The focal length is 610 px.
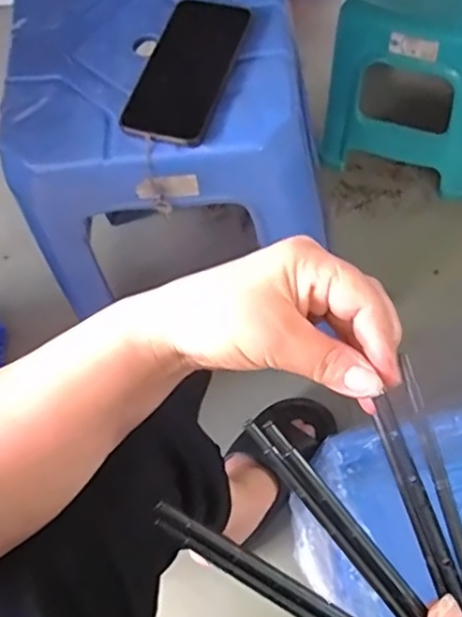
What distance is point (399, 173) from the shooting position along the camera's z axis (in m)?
1.052

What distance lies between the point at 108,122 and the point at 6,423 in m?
0.350

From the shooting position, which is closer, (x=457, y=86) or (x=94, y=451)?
(x=94, y=451)

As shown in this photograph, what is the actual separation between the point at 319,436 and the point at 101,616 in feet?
1.455

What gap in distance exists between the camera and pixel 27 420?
0.321 m

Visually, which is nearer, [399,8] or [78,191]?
[78,191]

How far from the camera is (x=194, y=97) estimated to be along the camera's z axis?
570 millimetres

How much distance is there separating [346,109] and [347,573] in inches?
26.87

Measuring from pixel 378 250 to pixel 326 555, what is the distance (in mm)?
512

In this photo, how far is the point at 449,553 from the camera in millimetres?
285

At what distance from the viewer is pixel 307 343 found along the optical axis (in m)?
0.297

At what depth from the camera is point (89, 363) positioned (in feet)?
1.045

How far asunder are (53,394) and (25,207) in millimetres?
310

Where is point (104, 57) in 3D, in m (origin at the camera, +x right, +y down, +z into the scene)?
(-0.120, -0.241, 0.638)

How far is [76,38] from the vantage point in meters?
0.648

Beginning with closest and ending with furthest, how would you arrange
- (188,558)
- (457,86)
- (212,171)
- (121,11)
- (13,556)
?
(13,556) < (212,171) < (121,11) < (188,558) < (457,86)

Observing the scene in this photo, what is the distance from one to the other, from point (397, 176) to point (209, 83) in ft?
1.862

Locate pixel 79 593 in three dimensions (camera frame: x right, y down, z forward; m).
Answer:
(-0.100, 0.190, 0.401)

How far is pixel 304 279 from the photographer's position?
0.301 metres

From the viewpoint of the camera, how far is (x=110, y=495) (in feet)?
1.366

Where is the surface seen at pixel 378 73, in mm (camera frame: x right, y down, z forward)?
(271, -423, 1135)

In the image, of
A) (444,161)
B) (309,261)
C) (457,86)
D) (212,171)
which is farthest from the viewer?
(444,161)

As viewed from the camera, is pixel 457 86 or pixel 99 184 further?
pixel 457 86
